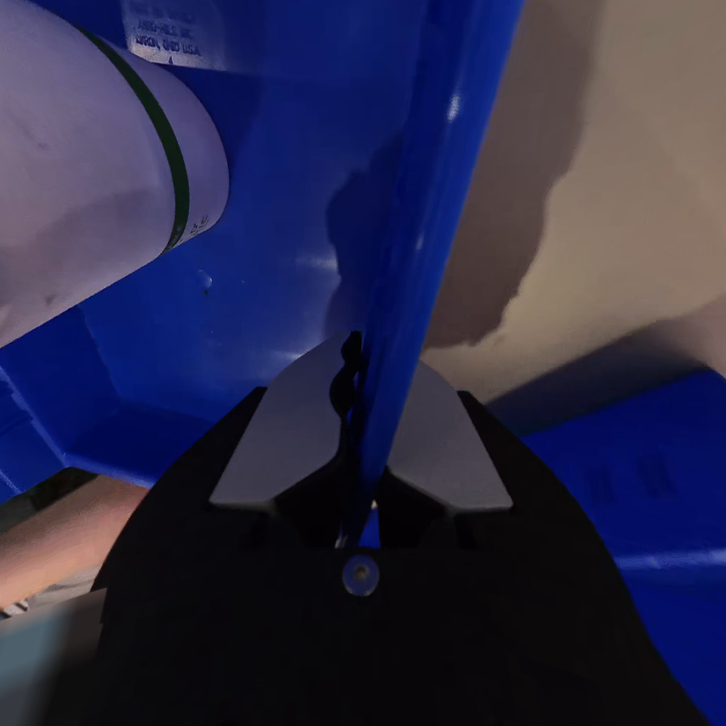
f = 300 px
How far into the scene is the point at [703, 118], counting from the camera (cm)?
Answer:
11.9 centimeters.
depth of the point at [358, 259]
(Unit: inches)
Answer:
5.5 inches.
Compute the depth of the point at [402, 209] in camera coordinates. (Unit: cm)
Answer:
6.6 centimeters.
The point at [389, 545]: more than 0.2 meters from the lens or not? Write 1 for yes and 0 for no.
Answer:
0
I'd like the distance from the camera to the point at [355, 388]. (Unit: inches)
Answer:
4.5 inches.
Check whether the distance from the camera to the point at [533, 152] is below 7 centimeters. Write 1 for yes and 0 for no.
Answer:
0
